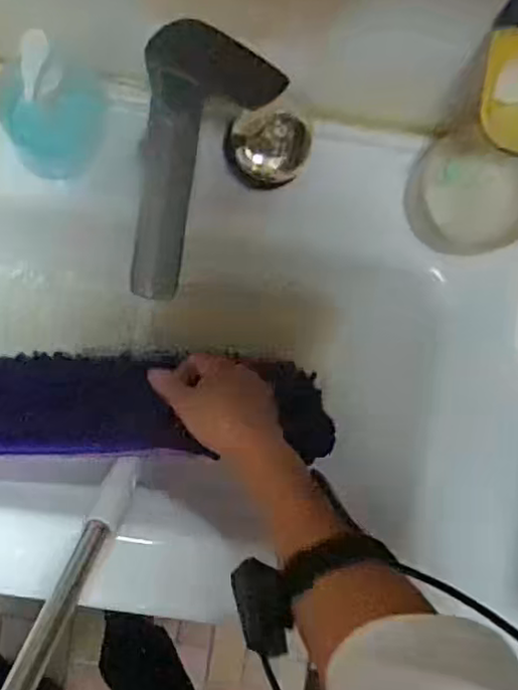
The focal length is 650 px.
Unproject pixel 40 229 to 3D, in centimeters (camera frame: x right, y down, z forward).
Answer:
(-23.7, -12.1, 69.6)

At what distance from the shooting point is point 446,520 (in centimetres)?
62.8

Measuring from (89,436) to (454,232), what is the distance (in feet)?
1.227

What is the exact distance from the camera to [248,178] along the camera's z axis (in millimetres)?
624

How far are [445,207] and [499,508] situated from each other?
0.878 ft

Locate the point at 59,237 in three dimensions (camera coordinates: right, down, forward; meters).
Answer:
(-0.217, -0.112, 0.701)

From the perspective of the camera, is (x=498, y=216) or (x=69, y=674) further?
(x=69, y=674)

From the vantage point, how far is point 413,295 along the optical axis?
0.663 m

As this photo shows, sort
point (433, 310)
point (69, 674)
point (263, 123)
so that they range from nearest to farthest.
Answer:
point (263, 123)
point (433, 310)
point (69, 674)

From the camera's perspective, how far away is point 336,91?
657 millimetres

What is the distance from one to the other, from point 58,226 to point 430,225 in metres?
0.364

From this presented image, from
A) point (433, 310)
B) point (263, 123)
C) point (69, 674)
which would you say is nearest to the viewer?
point (263, 123)

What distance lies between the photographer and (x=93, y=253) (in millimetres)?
709

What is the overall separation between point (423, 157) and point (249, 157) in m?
0.152

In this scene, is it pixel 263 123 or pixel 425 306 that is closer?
pixel 263 123

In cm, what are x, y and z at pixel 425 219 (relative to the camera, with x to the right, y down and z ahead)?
(13.8, -10.3, 65.4)

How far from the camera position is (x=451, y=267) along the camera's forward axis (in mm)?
648

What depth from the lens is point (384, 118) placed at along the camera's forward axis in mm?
654

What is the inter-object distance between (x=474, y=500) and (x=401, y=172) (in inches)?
11.83

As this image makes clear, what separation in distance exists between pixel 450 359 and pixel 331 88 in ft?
0.869

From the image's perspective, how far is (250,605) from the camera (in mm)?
476

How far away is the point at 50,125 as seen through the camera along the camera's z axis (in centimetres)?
62.0
